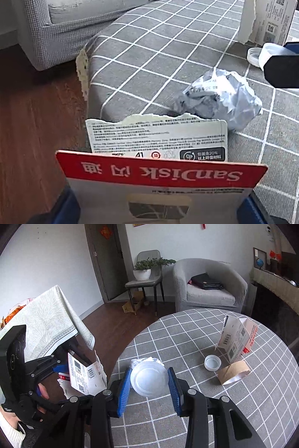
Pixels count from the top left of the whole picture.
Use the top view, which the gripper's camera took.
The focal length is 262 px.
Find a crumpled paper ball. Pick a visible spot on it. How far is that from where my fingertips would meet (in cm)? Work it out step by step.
Where the fingertips would meet: pixel (157, 191), depth: about 13.1 cm
Crumpled paper ball: pixel (220, 100), depth: about 16.9 cm
Ahead = object depth - fingertip depth = 16.9 - 13.1 = 3.8 cm
Right of the fingertips: about 4.1 cm
Down from the fingertips: about -4.9 cm
Total distance = sqrt(ahead^2 + right^2 + down^2) = sqrt(3.8^2 + 4.1^2 + (-4.9)^2) = 7.4 cm
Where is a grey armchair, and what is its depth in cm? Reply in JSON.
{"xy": [100, 0], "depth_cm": 97.0}
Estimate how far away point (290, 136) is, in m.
0.192
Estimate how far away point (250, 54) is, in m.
0.277
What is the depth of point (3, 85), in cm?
111.9
